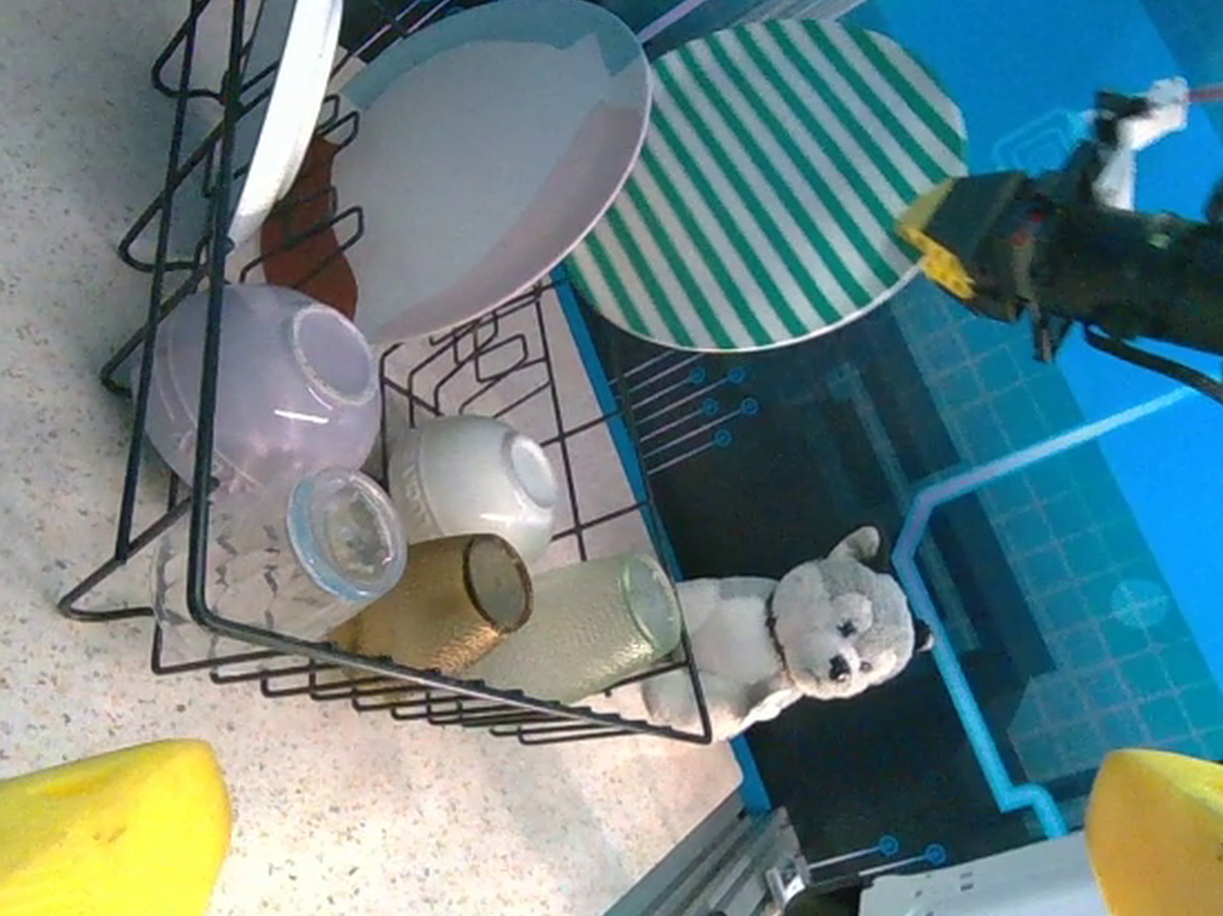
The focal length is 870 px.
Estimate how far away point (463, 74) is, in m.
0.520
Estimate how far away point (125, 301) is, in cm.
41.7
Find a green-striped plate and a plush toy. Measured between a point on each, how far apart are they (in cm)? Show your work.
Green-striped plate: pixel (746, 236), depth ~ 51.2 cm
Plush toy: pixel (826, 632), depth ~ 65.4 cm
Gap across the image ~ 27.1 cm
Depth gap = 65.4 - 51.2 = 14.2 cm
Distance = sqrt(gap across the image**2 + depth gap**2) = sqrt(27.1**2 + 14.2**2) = 30.6 cm
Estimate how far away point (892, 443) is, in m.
0.834
